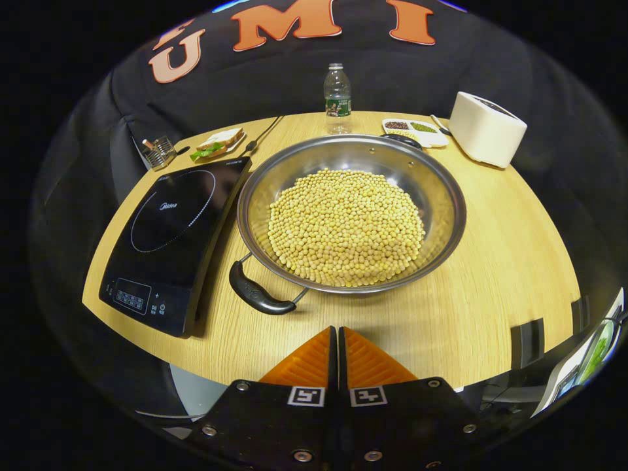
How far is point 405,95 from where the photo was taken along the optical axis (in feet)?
1.640

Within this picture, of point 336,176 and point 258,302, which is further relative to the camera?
point 336,176

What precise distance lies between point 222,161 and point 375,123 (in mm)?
412

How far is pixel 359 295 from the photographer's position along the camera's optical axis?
217mm

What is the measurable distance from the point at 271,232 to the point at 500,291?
12.53 inches

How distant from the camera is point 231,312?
0.227 m

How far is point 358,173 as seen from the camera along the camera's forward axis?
315 mm

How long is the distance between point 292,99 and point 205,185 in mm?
517

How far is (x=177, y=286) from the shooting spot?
20.4cm

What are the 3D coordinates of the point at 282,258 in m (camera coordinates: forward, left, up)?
(0.237, 0.037, -0.029)

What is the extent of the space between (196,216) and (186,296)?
0.134 metres

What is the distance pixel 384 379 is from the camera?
0.247 ft

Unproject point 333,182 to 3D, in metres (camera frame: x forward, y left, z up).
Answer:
(0.312, -0.029, 0.092)

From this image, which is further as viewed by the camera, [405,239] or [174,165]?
[174,165]

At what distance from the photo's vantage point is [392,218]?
0.858 ft

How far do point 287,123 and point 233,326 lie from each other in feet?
1.965

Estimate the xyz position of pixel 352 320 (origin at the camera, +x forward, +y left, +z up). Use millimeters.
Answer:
(202, -40, -102)

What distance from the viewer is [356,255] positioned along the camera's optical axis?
0.773ft

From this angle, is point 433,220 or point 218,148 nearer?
point 433,220

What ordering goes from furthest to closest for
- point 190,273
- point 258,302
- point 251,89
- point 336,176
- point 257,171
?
point 251,89
point 336,176
point 257,171
point 190,273
point 258,302

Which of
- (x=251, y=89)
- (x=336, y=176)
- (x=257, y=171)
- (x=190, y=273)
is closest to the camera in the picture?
(x=190, y=273)

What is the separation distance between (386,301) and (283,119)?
0.658m

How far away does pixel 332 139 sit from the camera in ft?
0.946
